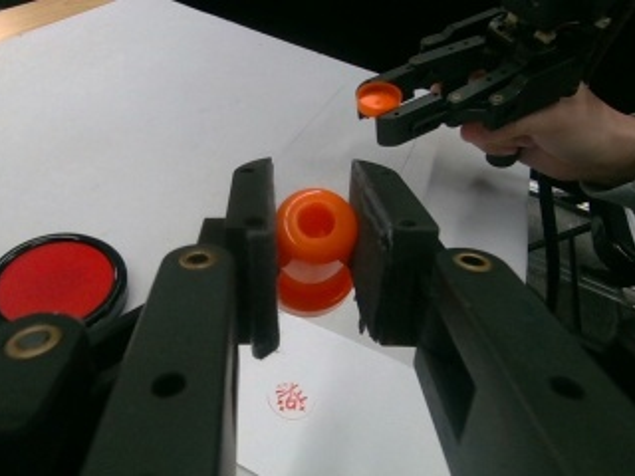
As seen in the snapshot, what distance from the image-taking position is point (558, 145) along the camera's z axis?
29.2 cm

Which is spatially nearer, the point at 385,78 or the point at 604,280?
the point at 385,78

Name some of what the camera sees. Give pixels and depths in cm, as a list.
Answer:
- round orange cap [378, 96]: 27.0 cm
- orange knob-shaped stamp [314, 227]: 10.0 cm

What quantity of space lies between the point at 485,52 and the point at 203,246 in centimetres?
27.1

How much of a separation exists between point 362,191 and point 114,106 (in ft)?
1.058

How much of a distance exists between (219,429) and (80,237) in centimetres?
22.2

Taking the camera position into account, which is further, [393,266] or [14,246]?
[14,246]

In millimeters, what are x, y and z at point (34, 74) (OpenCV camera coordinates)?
(-245, -142, 351)

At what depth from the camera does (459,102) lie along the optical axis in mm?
252

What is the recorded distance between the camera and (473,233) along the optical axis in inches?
13.06

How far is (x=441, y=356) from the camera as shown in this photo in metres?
0.078

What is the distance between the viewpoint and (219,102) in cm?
38.4

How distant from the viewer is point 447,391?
7.4cm

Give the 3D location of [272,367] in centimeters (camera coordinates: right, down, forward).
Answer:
(-2.3, 6.6, 21.8)

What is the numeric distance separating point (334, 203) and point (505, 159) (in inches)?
11.04

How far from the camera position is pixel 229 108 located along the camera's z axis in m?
0.380

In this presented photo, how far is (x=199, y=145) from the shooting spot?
33.3 cm

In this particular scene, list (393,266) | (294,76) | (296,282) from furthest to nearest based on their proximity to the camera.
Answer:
(294,76), (296,282), (393,266)
